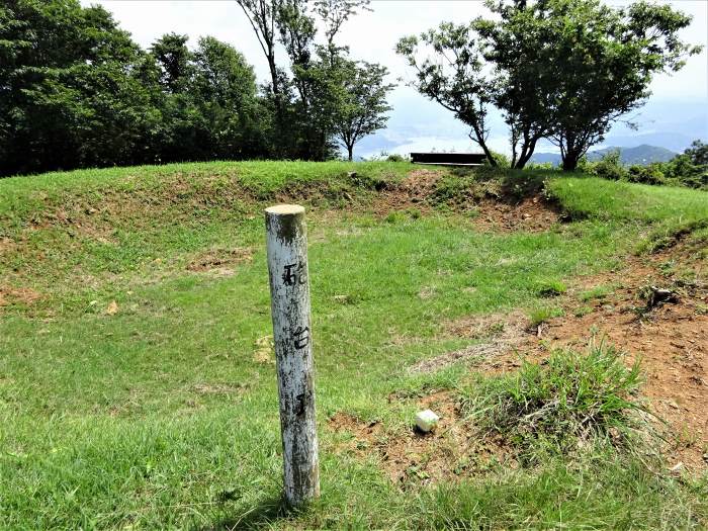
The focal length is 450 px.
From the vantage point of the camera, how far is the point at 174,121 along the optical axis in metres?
19.8

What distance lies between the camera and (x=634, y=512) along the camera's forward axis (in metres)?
2.20

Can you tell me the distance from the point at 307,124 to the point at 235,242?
1266 cm

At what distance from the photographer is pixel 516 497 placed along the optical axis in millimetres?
2330

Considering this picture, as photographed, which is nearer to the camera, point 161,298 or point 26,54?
point 161,298

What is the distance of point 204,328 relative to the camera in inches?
285

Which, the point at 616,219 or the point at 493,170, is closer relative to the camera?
the point at 616,219

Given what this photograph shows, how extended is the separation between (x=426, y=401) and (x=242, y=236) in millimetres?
8706

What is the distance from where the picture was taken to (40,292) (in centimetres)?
859

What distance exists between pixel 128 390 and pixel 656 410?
18.0ft

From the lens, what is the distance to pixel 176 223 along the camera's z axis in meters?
11.7

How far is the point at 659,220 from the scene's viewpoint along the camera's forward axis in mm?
9383

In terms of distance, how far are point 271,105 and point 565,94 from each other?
50.8ft

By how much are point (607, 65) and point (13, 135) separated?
19831 mm

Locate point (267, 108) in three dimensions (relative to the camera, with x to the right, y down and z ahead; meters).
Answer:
(-4.52, -8.20, 23.36)

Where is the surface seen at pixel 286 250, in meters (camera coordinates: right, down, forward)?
(-0.32, -0.07, 2.09)

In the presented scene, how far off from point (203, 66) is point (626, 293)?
80.3 ft

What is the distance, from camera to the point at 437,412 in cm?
345

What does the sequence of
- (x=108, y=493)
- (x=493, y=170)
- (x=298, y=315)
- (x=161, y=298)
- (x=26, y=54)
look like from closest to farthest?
(x=298, y=315), (x=108, y=493), (x=161, y=298), (x=493, y=170), (x=26, y=54)

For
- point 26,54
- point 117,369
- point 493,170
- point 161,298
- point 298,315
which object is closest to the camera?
point 298,315

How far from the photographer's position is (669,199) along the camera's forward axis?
10.4m

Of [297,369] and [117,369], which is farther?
[117,369]

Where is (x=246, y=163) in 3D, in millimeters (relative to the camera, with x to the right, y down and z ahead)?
(-3517, -3335, 14578)
